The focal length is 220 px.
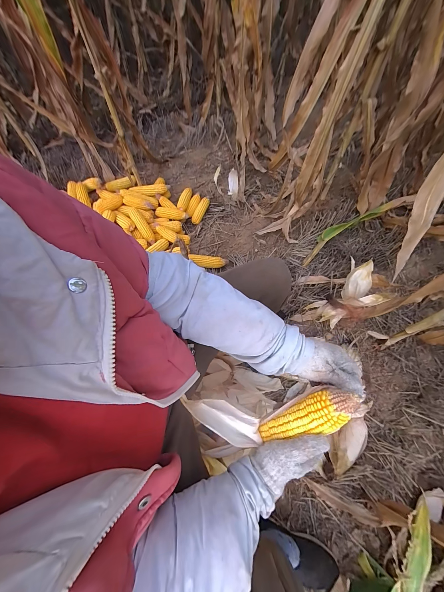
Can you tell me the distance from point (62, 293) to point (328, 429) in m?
0.354

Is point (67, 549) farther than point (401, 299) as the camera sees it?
No

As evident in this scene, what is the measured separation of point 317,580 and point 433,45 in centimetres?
158.5

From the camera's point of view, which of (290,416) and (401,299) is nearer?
(290,416)

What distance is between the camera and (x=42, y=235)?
15.4cm

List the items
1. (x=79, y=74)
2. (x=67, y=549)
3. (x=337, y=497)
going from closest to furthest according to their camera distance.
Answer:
(x=67, y=549), (x=337, y=497), (x=79, y=74)

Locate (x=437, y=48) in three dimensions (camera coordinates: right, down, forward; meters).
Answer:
(0.679, -0.780, 0.698)

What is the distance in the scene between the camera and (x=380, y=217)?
115.3 cm

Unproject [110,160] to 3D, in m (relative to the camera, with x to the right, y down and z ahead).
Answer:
(-0.683, -0.831, 1.357)

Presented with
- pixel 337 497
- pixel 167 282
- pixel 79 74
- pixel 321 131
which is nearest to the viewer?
pixel 167 282

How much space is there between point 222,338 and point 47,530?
0.863 ft

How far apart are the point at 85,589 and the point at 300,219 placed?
128.0cm

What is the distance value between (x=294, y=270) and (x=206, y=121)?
4.362 feet

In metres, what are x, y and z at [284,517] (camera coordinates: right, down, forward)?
(0.187, 0.664, 0.664)

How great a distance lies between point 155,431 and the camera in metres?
0.284

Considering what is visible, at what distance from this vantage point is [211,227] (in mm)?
1217

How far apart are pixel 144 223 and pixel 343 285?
95.2cm

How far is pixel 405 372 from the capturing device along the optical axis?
2.746ft

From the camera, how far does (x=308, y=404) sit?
327 mm

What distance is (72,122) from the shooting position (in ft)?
3.860

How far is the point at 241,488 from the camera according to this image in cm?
32.1

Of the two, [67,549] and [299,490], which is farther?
[299,490]

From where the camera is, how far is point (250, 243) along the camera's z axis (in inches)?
45.14
